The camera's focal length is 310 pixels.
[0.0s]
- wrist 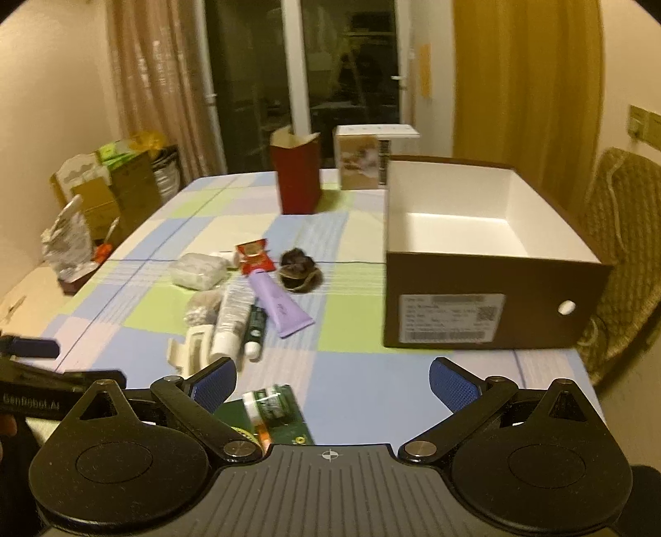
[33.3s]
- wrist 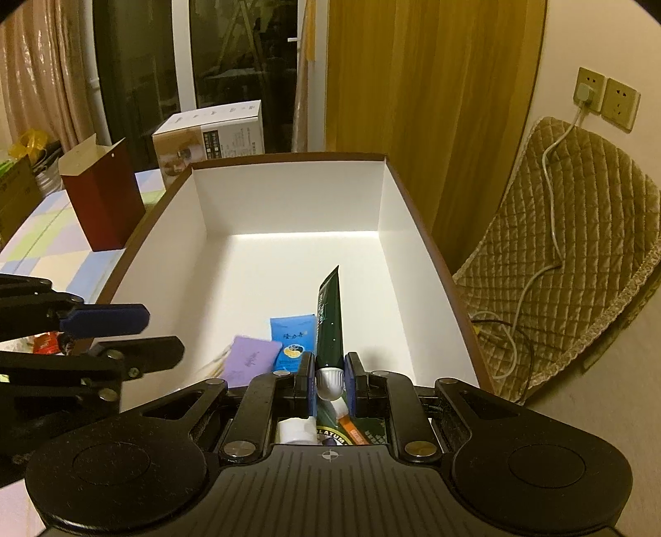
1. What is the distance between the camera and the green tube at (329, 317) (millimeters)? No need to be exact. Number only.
158
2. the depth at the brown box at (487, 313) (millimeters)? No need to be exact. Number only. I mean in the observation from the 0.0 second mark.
270
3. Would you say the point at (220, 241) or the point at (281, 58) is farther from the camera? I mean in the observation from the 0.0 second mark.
point at (281, 58)
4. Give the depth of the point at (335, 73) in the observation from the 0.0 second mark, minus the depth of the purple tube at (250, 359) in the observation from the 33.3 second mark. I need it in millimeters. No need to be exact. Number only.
1348
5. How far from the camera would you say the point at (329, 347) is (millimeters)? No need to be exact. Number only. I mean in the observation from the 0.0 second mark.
331
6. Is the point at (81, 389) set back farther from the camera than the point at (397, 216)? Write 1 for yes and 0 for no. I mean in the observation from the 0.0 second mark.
0
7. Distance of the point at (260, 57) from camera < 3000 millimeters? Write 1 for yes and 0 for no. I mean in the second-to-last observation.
1
